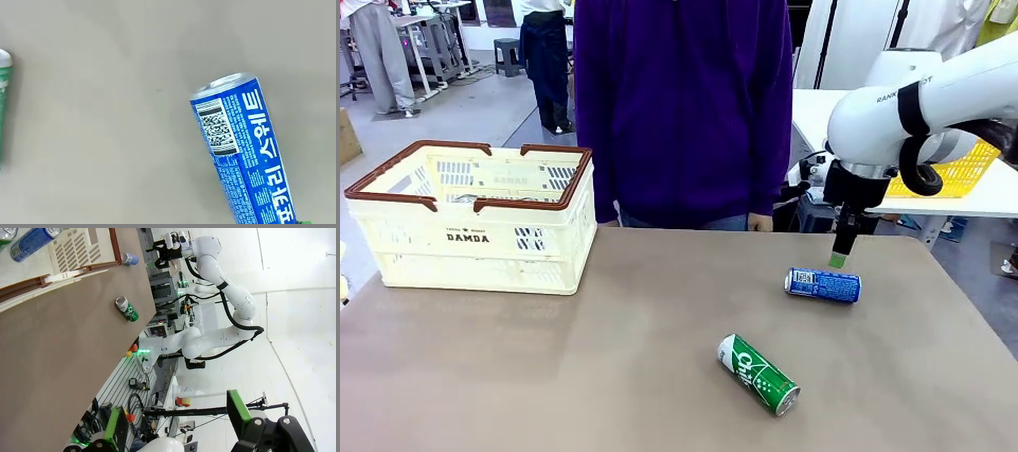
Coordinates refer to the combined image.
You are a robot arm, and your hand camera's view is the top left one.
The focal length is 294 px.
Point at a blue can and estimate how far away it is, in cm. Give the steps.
Location: (245, 158)
Endpoints: (217, 171), (278, 151)
Size in the image = sqrt((278 - 217)^2 + (171 - 151)^2) = 64 px
Actual size: about 4.6 cm
Distance = focal length * actual size / size in the image = 294 * 4.6 / 64 = 21.1 cm
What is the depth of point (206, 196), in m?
0.255
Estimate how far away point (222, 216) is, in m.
0.261
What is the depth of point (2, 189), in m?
0.276
